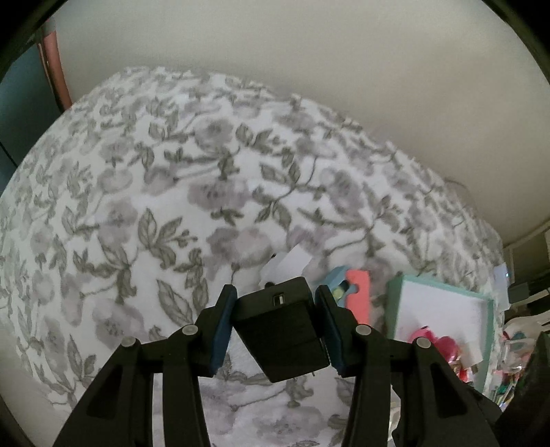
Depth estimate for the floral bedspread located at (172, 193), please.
About 23.2 centimeters

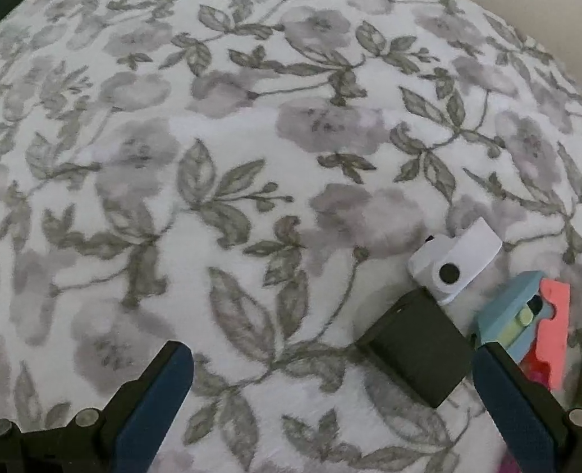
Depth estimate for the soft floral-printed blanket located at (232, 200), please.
About 20.4 centimeters

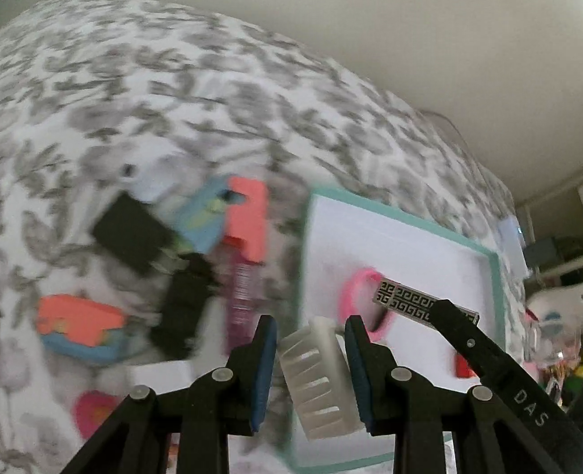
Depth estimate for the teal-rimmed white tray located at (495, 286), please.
About 29.9 centimeters

